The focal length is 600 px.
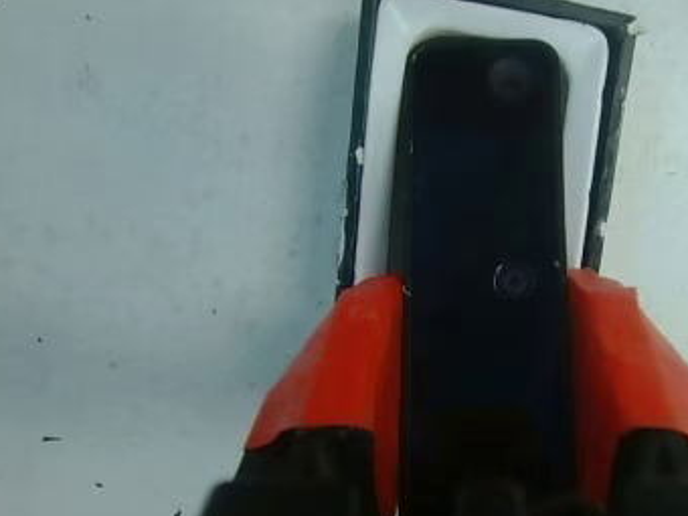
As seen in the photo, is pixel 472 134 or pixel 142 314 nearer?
pixel 472 134

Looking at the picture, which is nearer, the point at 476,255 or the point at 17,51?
the point at 476,255

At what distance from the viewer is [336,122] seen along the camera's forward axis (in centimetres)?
13.2

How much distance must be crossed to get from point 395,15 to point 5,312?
0.100 m

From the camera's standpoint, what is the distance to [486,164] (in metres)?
0.106

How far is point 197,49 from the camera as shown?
13.5 centimetres

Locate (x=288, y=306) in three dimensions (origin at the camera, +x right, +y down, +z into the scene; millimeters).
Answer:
(-12, 11, 136)

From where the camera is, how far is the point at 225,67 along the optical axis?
0.441 feet

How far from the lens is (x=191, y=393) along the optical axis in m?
0.140

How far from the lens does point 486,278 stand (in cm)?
10.2

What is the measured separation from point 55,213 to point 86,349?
28 millimetres

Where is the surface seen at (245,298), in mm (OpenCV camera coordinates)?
(-20, 9, 137)

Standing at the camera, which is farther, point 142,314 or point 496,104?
point 142,314

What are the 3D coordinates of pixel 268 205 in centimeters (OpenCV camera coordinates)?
(-1.5, -1.1, 13.5)

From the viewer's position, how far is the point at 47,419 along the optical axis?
0.471ft

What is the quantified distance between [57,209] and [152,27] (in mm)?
41

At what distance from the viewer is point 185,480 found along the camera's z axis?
0.462 feet

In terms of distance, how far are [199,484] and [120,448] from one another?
1.8 centimetres

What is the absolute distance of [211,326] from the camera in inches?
5.44

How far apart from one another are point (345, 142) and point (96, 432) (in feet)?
0.271

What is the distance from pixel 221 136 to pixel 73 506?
0.088m
